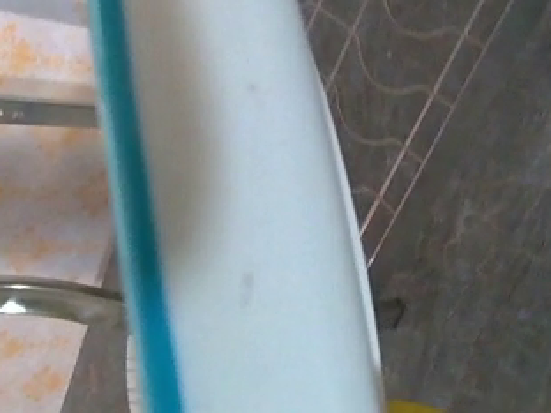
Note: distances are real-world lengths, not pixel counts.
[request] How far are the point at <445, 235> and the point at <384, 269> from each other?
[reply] Approximately 2.4 inches.
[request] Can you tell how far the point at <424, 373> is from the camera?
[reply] The depth is 18.1 inches.
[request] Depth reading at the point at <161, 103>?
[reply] About 1.9 inches.
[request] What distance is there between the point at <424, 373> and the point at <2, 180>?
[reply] About 17.5 inches.
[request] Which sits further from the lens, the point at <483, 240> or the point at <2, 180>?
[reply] The point at <2, 180> lies farther out.
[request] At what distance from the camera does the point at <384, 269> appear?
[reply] Maybe 19.1 inches.
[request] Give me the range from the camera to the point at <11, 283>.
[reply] Somewhere near 13.9 inches.
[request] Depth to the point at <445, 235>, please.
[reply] Somewhere near 17.4 inches.
